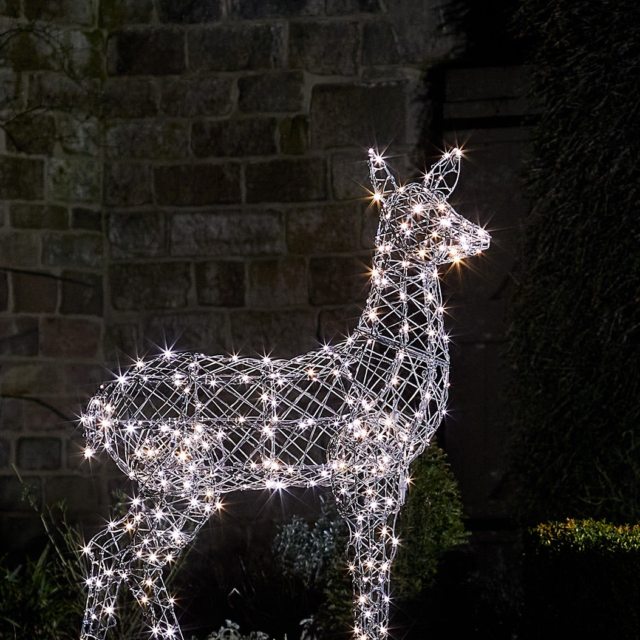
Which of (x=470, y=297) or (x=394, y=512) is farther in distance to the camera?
(x=470, y=297)

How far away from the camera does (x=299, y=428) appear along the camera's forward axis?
32.8 feet

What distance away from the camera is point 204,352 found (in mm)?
18179

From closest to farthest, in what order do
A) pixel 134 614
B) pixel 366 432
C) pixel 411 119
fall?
pixel 366 432
pixel 134 614
pixel 411 119

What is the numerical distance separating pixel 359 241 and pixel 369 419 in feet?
26.8

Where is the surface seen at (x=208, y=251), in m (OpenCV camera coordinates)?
(-0.82, -0.51, 18.27)

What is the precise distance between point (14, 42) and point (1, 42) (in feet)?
0.41

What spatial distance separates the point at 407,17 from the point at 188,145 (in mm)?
1924

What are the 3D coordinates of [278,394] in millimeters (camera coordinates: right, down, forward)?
(-165, 295, 9855)

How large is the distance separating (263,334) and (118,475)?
1518mm

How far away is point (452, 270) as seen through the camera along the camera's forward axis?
1747 cm

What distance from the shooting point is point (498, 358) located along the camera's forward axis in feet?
55.5

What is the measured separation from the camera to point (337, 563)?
1477 cm

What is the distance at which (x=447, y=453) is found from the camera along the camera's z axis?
17015 mm

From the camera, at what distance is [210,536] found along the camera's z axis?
58.3 ft

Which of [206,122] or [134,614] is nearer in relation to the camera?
[134,614]

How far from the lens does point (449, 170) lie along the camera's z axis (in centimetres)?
988

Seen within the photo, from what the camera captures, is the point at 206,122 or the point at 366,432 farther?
the point at 206,122

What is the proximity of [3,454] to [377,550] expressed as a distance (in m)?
8.02

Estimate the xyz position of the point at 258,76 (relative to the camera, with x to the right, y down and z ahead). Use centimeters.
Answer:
(-45, -178, 1824)

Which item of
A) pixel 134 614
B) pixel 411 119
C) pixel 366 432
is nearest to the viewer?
pixel 366 432

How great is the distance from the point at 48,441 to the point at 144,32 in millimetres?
3166

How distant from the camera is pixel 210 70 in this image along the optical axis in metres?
18.4
